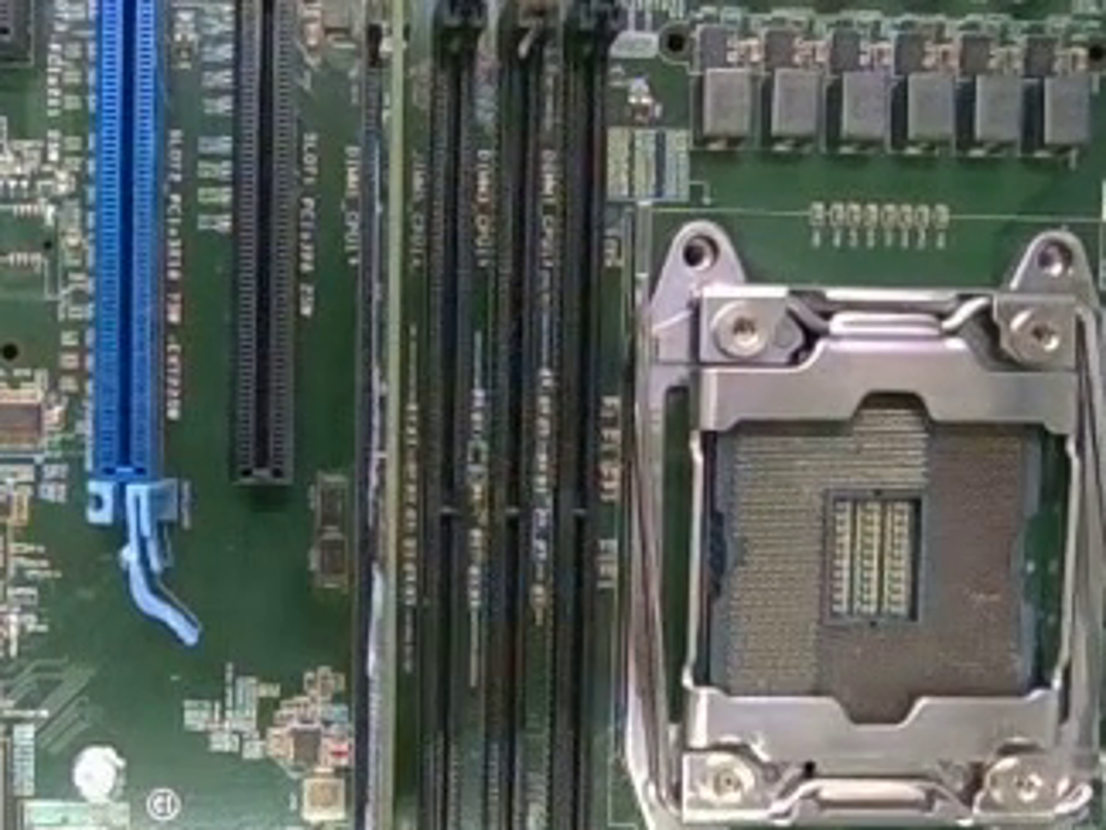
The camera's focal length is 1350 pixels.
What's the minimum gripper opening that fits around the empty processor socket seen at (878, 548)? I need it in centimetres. about 4.9 centimetres
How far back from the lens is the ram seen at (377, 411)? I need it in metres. about 0.208 metres
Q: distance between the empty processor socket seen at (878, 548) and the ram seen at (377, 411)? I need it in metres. about 0.081 metres
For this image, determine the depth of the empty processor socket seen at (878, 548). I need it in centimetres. about 20.9 centimetres
